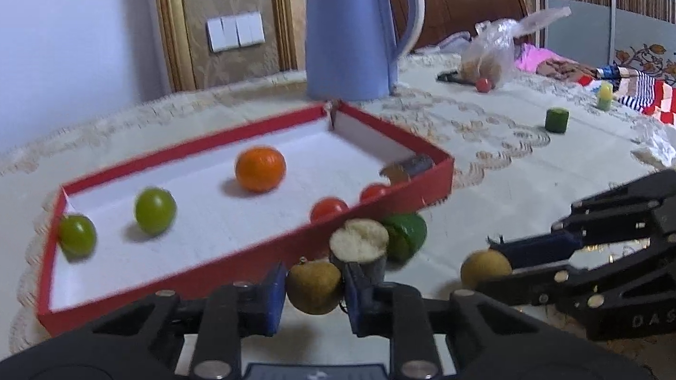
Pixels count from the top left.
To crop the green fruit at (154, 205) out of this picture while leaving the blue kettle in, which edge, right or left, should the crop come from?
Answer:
left
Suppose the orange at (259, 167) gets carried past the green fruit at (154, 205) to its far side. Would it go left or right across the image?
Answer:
left
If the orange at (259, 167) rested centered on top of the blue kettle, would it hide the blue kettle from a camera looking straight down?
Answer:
no
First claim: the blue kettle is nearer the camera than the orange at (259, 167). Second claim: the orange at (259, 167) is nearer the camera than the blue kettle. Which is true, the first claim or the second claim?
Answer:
the second claim
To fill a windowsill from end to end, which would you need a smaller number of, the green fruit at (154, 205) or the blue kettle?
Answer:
the blue kettle
